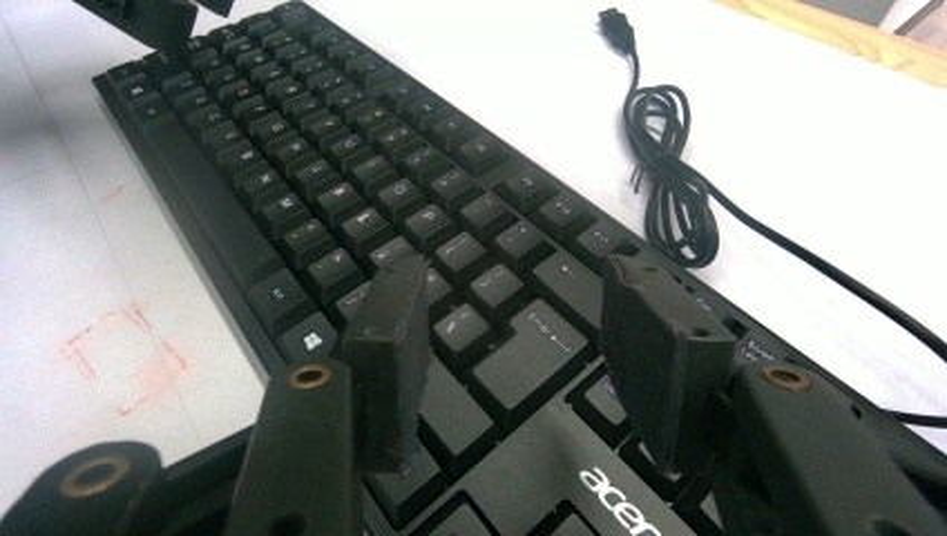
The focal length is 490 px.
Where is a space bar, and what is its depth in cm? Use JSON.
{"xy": [244, 251], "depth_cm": 17.5}
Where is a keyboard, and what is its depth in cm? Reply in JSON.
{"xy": [327, 173], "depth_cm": 19.7}
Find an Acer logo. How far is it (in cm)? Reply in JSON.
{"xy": [617, 505], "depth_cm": 12.3}
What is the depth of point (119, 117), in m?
0.236
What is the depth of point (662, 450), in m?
0.077
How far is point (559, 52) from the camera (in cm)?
29.4
